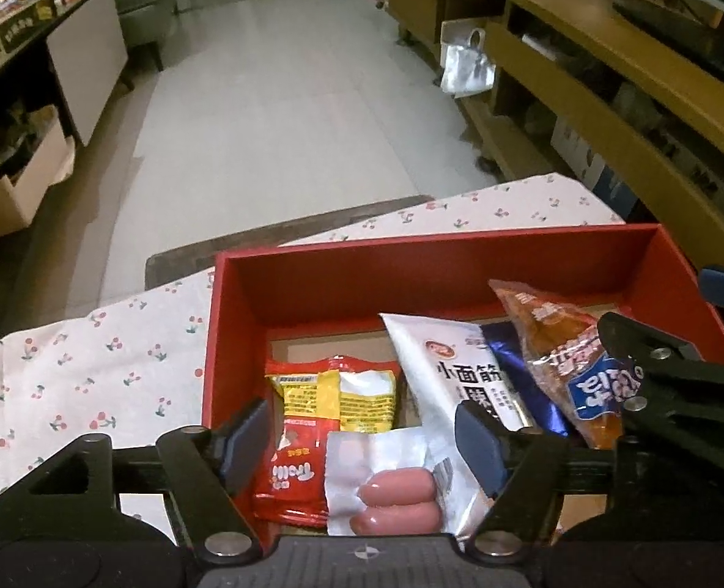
The surface at (610, 42) vs the red box at (667, 283), which is nearer the lens?
=> The red box at (667, 283).
When you look at this photo, can you tell me which of the two, the surface at (20, 21) or the cherry-print cloth at (80, 368), is positioned farther away from the camera that took it?
=> The surface at (20, 21).
Let me know the depth of the surface at (403, 545).
=> Approximately 6.0 cm.
At what distance from the camera does the surface at (328, 127) appear?
=> Approximately 101.2 cm.
